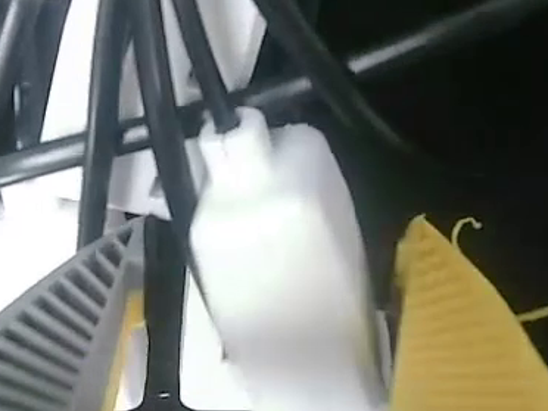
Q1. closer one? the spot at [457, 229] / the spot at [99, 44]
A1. The spot at [99, 44]

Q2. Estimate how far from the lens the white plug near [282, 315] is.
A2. 10.5 centimeters

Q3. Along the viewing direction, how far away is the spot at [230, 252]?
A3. 9.9 centimeters

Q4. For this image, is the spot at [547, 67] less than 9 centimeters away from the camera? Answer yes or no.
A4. No

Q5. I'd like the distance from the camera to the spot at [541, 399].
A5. 8.8 centimeters

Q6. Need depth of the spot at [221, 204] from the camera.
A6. 10.0 centimeters

